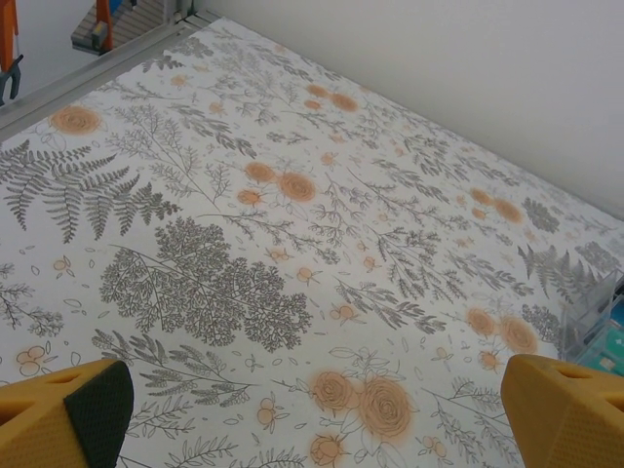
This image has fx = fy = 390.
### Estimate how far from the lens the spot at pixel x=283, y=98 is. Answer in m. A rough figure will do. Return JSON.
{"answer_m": 0.49}

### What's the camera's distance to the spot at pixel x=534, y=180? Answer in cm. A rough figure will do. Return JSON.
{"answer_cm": 58}

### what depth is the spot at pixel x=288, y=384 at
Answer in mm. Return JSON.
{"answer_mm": 268}

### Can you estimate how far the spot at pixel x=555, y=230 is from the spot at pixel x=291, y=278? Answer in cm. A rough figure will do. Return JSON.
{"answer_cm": 40}

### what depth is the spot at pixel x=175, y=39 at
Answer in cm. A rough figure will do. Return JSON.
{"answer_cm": 51}

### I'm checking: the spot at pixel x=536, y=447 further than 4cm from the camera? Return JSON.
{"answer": true}

